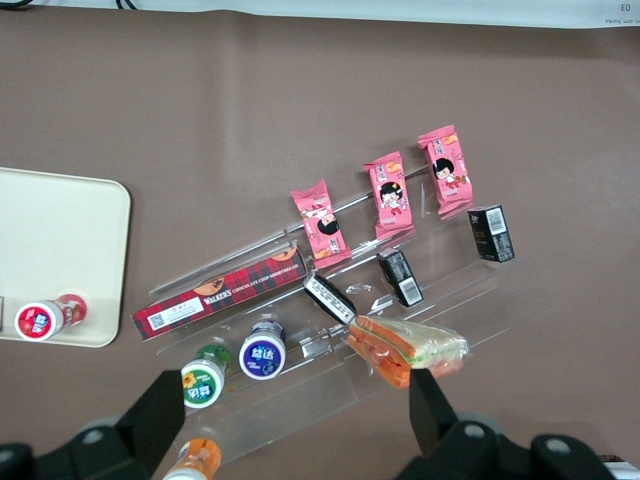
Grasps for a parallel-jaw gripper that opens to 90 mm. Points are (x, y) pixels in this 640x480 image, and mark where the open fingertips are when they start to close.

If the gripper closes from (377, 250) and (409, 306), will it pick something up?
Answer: No

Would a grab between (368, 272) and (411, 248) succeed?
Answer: Yes

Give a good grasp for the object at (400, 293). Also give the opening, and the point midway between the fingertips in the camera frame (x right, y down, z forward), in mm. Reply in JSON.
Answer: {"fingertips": [[366, 273], [424, 271]], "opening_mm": 80, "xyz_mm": [97, 43, 523]}

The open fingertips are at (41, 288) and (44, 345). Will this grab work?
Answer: Yes

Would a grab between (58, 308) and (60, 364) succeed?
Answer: No

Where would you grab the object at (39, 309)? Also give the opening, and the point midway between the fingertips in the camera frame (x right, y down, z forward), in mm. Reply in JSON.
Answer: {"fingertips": [[41, 293], [60, 340]], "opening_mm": 74, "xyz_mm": [-400, 112, 559]}

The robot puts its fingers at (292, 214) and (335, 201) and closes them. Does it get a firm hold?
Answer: Yes

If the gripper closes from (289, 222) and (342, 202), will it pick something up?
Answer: Yes

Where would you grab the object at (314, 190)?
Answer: [[291, 219], [341, 207]]

